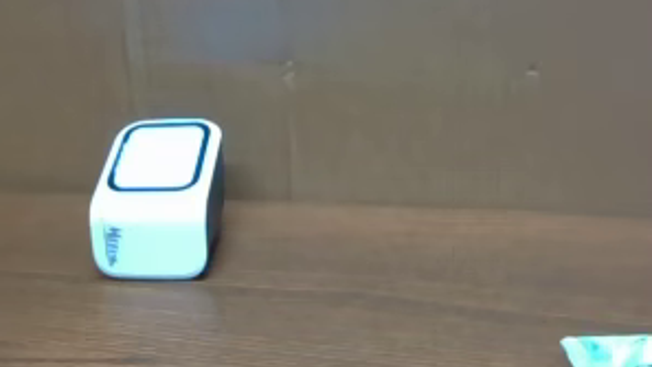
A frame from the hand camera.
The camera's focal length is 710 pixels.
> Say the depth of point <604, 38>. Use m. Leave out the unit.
0.562
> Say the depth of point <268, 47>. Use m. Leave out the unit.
0.612
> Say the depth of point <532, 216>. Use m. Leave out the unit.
0.610
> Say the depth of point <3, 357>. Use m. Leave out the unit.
0.429
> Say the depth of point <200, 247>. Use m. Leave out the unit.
0.511
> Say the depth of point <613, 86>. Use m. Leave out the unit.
0.573
